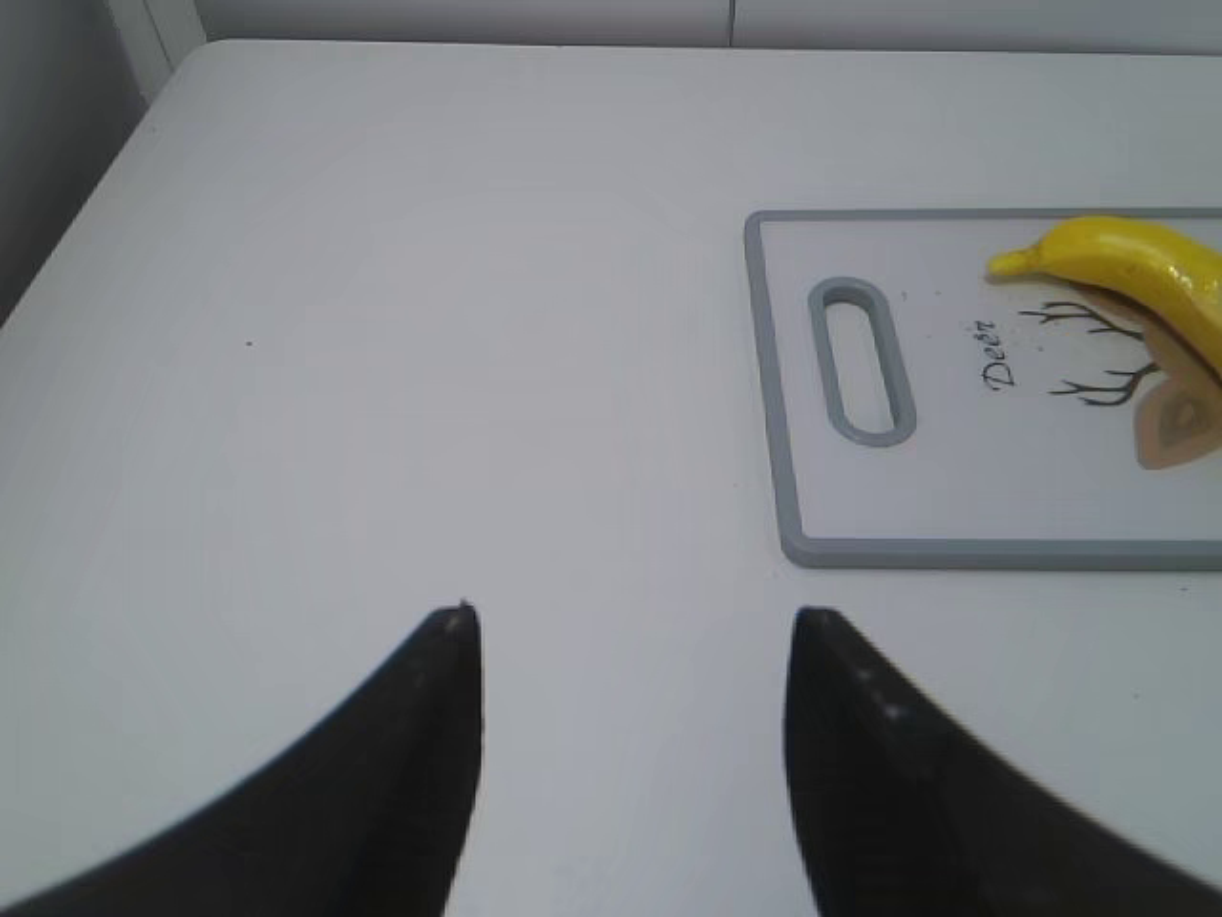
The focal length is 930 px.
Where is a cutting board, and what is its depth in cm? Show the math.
Location: (951, 409)
Endpoints: (762, 389), (1152, 389)
Apparent size = 1152 - 762 = 390 px
Actual size ≈ 17.9 cm
Distance = focal length · actual size / apparent size = 930 · 17.9 / 390 = 42.7 cm
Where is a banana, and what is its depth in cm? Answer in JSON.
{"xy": [1138, 258], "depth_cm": 45.6}
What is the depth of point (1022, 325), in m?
0.466
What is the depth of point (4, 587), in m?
0.385
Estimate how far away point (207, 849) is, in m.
0.067
